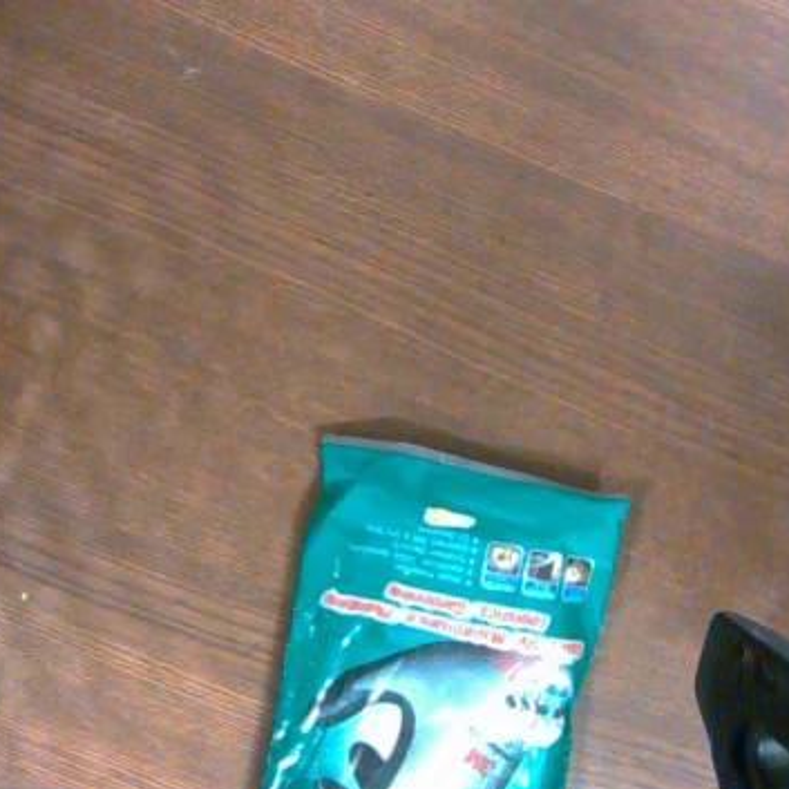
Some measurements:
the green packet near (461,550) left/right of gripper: right
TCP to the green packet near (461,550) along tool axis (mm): 182
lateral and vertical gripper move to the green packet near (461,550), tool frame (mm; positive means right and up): (50, -123)
